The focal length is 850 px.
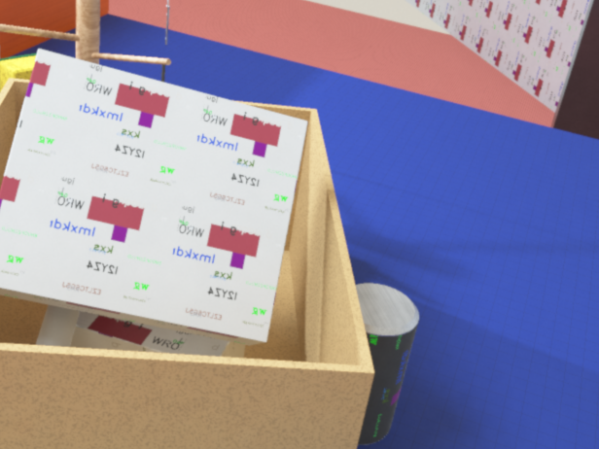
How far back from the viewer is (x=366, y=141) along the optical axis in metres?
1.22

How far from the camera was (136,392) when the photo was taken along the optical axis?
0.51m

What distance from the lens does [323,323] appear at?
67.0cm

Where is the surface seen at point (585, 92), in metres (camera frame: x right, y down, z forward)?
(0.926, -0.426, 2.740)

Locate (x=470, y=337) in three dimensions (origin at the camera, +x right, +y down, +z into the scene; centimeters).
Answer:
(17.1, 11.3, 84.6)

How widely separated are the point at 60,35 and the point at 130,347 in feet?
1.58

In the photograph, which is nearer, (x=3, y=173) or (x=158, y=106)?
(x=158, y=106)

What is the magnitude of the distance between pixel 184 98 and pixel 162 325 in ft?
0.56

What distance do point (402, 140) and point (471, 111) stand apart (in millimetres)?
201

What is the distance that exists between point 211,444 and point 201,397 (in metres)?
0.04

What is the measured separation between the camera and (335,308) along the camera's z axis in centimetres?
62.0

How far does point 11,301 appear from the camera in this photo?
0.79m

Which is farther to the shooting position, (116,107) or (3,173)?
(3,173)

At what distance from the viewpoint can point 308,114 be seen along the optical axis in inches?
33.38

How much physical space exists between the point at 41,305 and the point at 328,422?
0.37 metres

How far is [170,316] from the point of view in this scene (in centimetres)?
60.9

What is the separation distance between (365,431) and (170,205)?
0.24 m

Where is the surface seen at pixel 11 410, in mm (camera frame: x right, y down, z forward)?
(-172, 111, 506)

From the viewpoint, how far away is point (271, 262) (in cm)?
63.6

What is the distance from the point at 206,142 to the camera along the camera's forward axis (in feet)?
2.10
